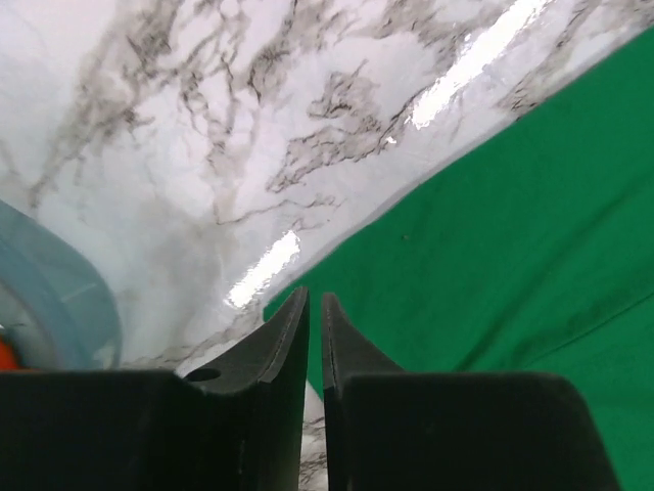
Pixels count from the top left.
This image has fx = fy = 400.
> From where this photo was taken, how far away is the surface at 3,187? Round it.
About 0.21 metres
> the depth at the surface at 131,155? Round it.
About 0.20 metres
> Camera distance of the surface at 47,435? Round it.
About 0.03 metres
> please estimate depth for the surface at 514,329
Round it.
About 0.20 metres
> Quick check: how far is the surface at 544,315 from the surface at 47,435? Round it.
About 0.22 metres
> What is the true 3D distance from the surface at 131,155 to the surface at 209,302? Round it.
About 0.08 metres
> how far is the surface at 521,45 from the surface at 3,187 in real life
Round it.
About 0.27 metres
